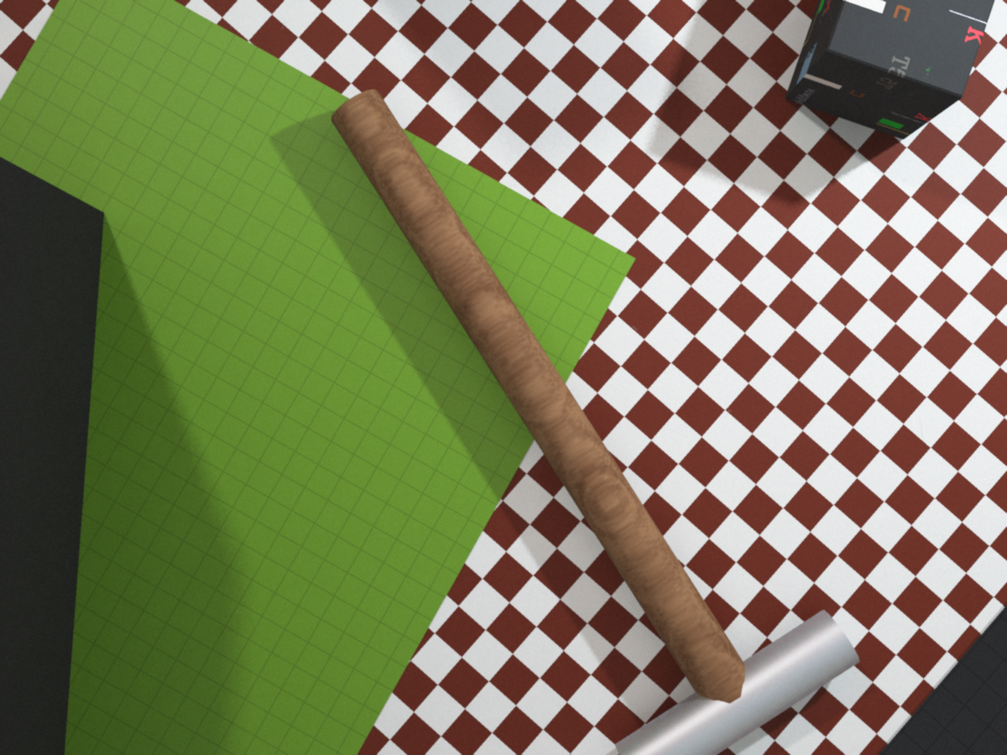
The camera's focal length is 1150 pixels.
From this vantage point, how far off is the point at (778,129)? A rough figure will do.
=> 21 inches.
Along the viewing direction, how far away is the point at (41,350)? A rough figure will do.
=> 18 inches.
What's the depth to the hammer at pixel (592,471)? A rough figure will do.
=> 20 inches.
